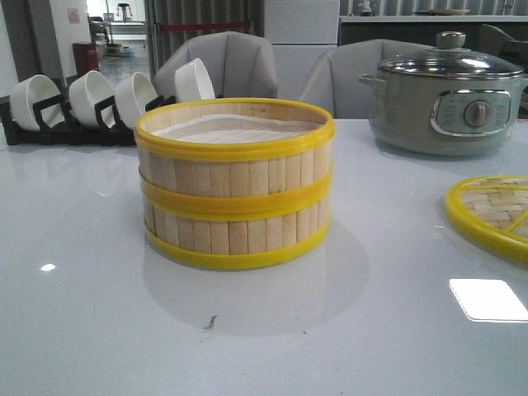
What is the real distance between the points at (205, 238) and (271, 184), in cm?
8.3
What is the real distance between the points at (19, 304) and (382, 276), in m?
0.34
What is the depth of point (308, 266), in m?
0.41
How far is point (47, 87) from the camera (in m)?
0.82
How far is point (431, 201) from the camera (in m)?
0.55
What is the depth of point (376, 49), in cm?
111.9
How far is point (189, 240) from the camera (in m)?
0.40
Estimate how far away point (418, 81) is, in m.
0.65
